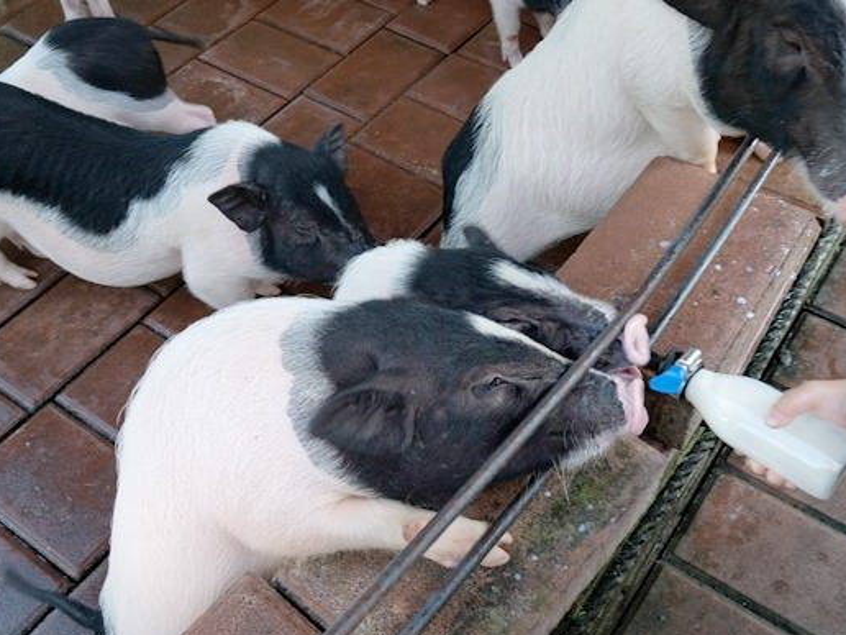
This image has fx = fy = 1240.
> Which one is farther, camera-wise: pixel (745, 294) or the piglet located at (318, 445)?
pixel (745, 294)
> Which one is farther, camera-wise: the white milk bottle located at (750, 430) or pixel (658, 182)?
pixel (658, 182)
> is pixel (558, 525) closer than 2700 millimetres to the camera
yep
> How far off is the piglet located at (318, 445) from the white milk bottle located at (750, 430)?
400 millimetres
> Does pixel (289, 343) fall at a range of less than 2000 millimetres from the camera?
yep
